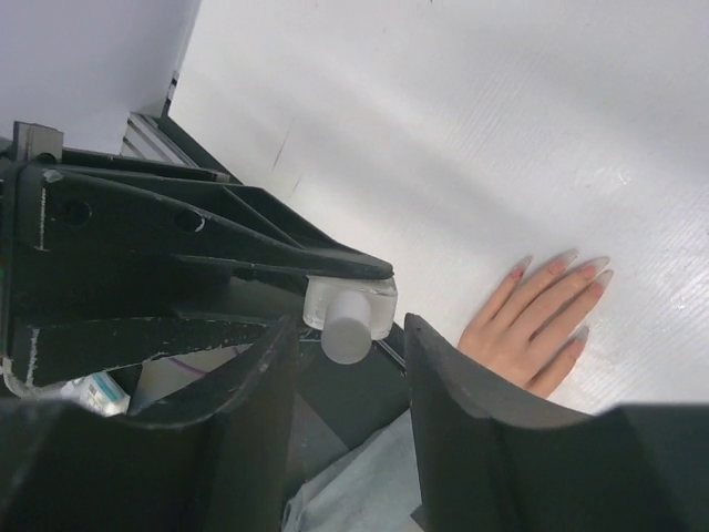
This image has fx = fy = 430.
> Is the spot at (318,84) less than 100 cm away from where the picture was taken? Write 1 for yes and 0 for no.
1
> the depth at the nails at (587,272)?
34.1 cm
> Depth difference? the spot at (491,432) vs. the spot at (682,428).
2.3 cm
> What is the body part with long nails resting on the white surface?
Hand
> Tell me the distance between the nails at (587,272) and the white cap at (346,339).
27.7 cm
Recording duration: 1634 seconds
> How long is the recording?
1634 seconds
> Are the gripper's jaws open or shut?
Slightly open
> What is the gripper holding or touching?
A white cylindrical piece
